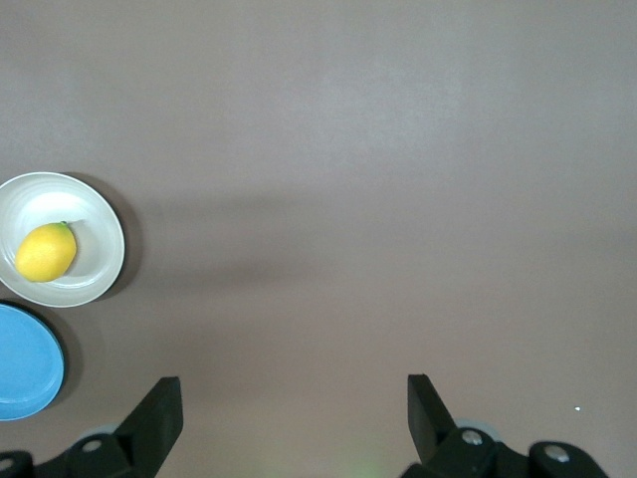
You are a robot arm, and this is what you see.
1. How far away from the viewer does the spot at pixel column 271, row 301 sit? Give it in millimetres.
602 mm
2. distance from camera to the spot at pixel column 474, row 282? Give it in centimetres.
60.5 cm
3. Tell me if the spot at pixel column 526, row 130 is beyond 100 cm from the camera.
No
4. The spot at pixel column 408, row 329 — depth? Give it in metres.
0.619 m
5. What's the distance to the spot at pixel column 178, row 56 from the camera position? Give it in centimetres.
51.7 cm
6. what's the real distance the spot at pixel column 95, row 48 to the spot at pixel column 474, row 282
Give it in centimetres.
64.0 cm
